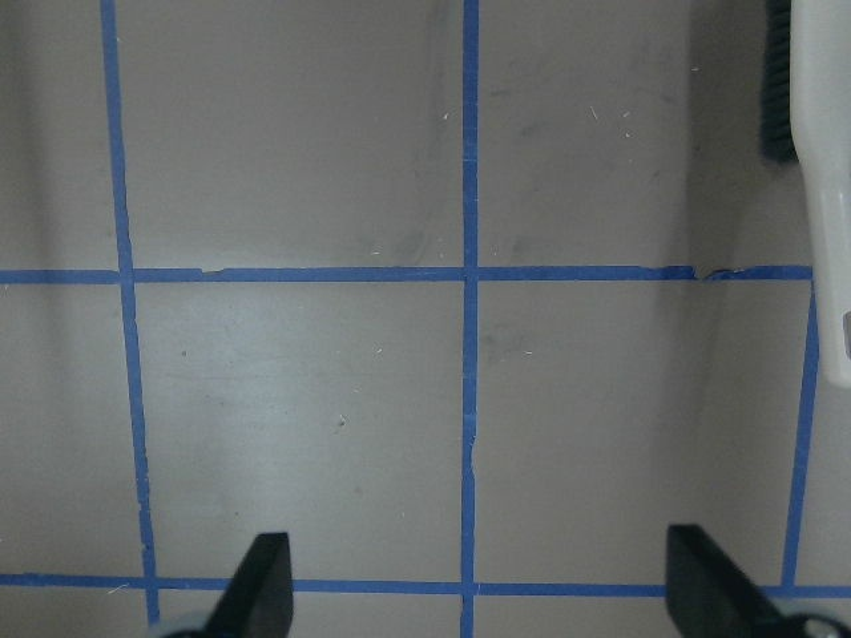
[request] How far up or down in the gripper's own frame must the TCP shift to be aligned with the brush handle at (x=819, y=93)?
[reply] 7 inches up.
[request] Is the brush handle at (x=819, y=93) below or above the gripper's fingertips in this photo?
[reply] Above.
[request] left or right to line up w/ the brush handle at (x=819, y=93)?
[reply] Right.
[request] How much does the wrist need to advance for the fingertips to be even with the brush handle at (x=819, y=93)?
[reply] About 8 inches.
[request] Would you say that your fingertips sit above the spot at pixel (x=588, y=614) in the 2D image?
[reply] Yes.
